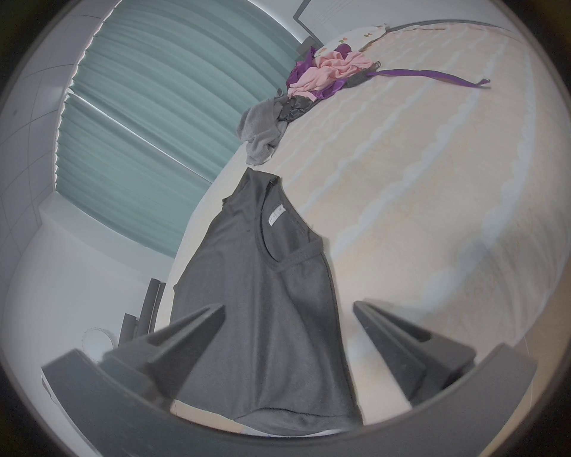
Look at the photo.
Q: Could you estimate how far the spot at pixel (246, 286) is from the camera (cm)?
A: About 19.7 centimetres
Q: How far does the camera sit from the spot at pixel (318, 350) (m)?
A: About 0.093 metres
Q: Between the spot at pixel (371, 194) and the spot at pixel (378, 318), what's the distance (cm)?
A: About 10.4 centimetres
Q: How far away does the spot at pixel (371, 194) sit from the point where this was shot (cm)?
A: About 12.8 centimetres
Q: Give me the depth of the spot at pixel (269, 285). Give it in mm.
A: About 168 millimetres
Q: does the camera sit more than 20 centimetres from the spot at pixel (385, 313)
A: No
